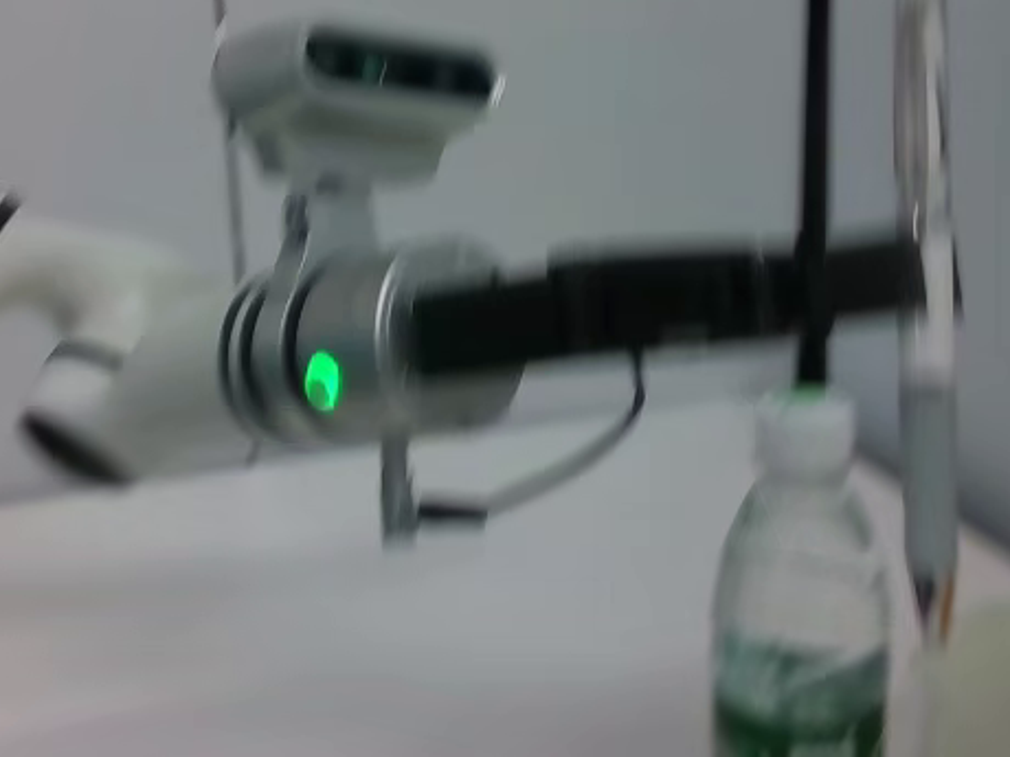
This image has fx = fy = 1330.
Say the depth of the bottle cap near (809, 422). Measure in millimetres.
428 mm

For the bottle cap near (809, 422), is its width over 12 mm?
yes

